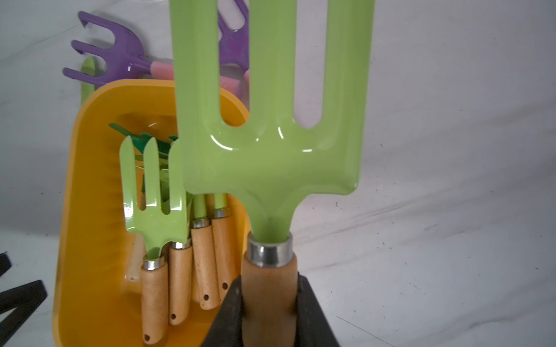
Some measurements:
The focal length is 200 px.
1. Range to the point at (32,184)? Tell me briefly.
I'd estimate 9.1 in.
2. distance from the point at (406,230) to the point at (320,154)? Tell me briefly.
They're about 8.5 in apart.
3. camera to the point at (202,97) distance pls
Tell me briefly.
Close to 2.6 in.
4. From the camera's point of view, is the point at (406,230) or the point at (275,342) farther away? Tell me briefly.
The point at (406,230) sits farther back.
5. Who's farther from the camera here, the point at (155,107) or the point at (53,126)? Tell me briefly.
The point at (53,126) is deeper.
